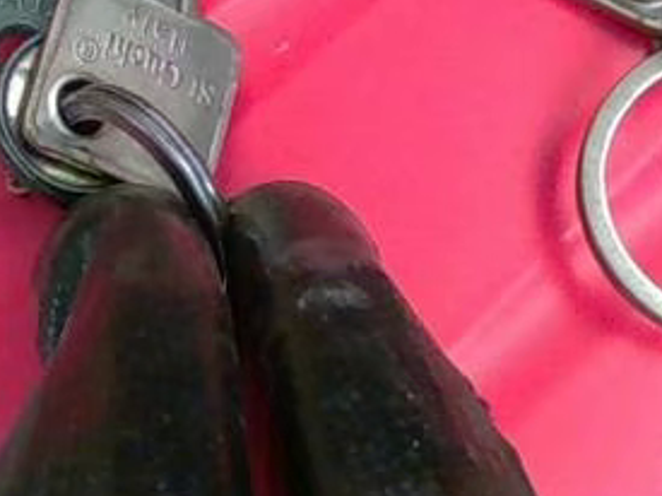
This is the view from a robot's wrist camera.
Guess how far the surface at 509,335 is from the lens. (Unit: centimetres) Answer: 11.2 centimetres.
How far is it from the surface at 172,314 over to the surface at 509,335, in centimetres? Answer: 5.6 centimetres.
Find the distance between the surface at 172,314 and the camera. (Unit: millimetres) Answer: 66 millimetres.
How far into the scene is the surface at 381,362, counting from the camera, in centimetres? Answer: 6.5 centimetres.
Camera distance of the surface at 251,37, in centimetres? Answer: 11.7 centimetres.
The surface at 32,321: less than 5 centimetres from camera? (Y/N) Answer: N.
